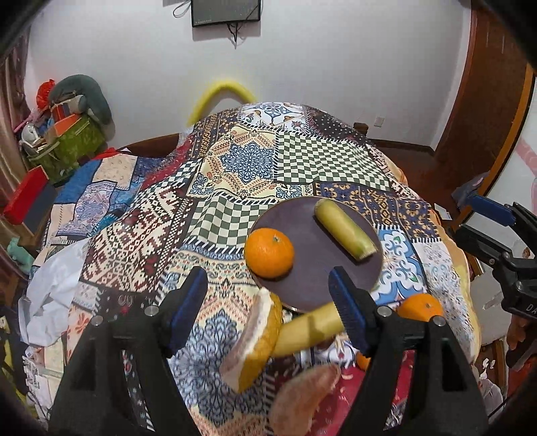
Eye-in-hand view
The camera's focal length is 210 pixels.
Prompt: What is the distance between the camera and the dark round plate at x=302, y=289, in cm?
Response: 25.0 cm

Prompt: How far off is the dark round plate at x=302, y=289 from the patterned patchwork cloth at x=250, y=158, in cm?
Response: 31.9 cm

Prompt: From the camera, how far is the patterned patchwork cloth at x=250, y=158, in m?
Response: 0.458 m

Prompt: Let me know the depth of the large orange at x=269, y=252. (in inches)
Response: 9.3 in

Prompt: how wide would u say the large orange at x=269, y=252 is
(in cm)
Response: 6.0 cm

